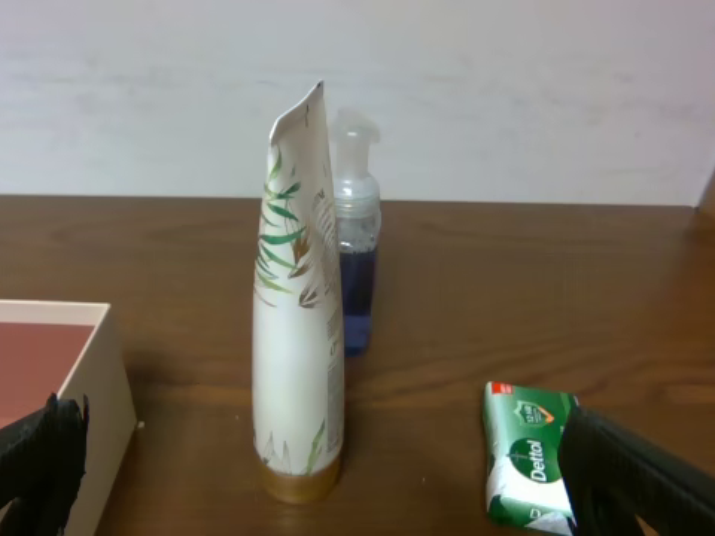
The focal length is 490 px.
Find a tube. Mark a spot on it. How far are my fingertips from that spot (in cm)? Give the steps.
Where the fingertips would meet: pixel (319, 443), depth: about 9.5 cm
Tube: pixel (297, 300), depth: about 20.0 cm
Forward = object depth - fingertip depth = 20.0 - 9.5 = 10.5 cm
Right of the fingertips: about -0.9 cm
Down from the fingertips: about -2.1 cm
Distance = sqrt(forward^2 + right^2 + down^2) = sqrt(10.5^2 + (-0.9)^2 + (-2.1)^2) = 10.7 cm
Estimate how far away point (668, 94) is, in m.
0.566
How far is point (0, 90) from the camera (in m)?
0.528
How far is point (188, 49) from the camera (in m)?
0.517
